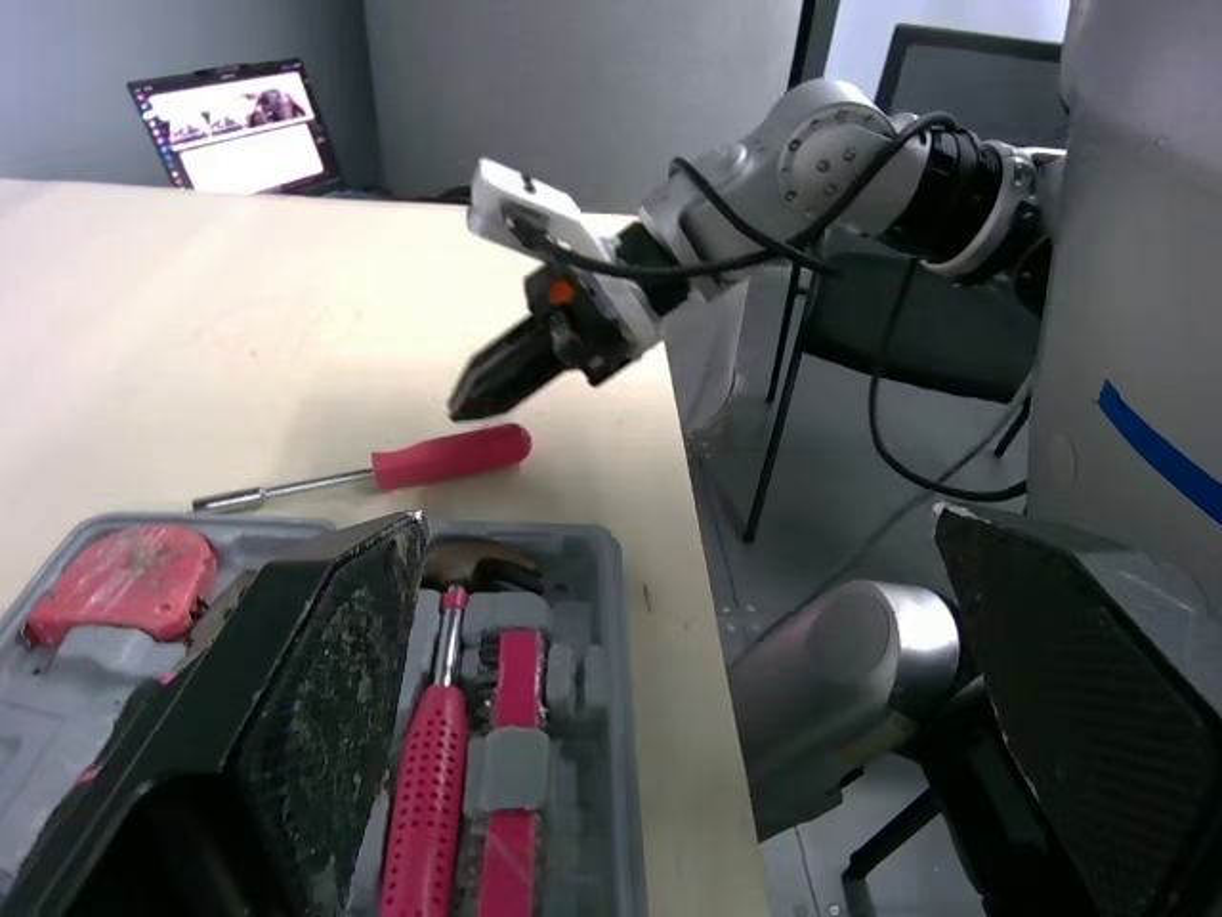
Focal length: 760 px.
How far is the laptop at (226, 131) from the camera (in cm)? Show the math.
Actual size ~ 24.9 cm
Edge pixels: (152, 141), (318, 120)
Apparent size = sqrt((318 - 152)**2 + (141 - 120)**2) = 167 px
Depth = focal length * actual size / apparent size = 760 * 24.9 / 167 = 113.3 cm
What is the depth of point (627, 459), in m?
0.43
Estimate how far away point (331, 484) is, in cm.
39.0
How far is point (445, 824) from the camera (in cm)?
23.7
